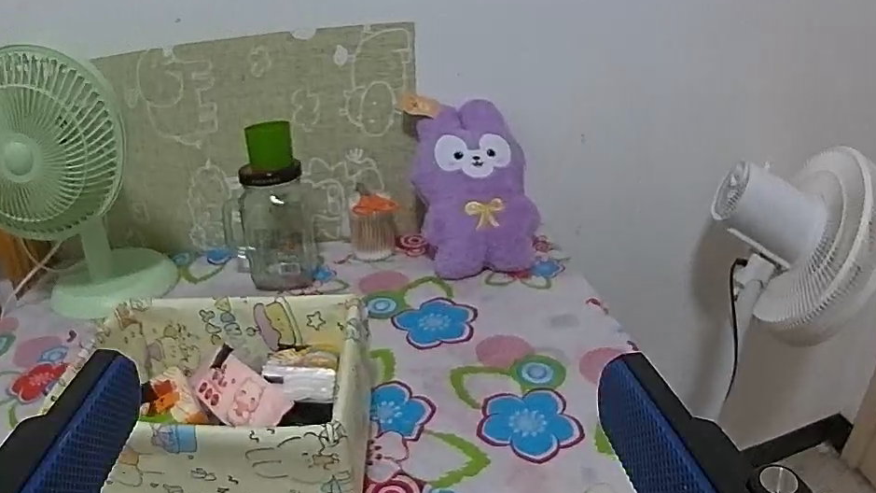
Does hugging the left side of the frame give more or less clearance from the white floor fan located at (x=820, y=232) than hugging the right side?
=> more
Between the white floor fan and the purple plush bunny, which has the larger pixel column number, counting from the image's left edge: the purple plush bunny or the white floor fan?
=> the white floor fan
